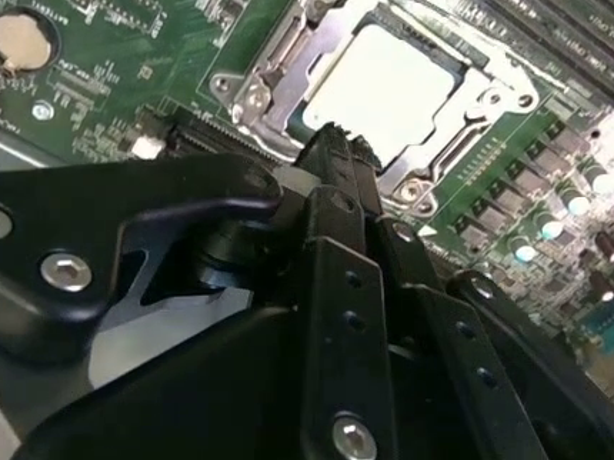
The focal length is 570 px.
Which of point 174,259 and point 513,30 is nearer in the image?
point 174,259

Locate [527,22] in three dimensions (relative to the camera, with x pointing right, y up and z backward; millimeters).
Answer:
(73, 69, -184)

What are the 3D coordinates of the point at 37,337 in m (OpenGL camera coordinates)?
(-0.032, -0.013, -0.067)

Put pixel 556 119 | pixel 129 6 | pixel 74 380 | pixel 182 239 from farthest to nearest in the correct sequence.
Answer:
pixel 556 119
pixel 129 6
pixel 182 239
pixel 74 380

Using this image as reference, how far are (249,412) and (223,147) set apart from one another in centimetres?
15.6

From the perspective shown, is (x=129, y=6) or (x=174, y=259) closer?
(x=174, y=259)

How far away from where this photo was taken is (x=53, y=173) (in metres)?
0.083

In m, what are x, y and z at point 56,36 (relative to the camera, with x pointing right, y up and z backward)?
(-0.087, 0.067, -0.191)

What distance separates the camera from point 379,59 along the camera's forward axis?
0.187 m

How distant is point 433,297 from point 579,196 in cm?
14.6

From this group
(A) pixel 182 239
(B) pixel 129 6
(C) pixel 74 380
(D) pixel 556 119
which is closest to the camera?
(C) pixel 74 380

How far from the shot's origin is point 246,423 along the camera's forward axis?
68mm

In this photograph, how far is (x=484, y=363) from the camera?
88mm

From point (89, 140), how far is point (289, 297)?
15.4cm

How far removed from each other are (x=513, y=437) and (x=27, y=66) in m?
0.190

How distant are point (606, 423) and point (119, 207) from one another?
8.4 cm

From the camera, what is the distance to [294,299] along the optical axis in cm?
9.1

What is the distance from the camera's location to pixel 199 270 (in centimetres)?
10.6

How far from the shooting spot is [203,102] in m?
0.205

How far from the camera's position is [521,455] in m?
0.073

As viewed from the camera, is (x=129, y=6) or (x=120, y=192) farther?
(x=129, y=6)

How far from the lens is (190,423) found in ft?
0.212

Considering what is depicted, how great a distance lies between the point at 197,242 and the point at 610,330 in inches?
8.79
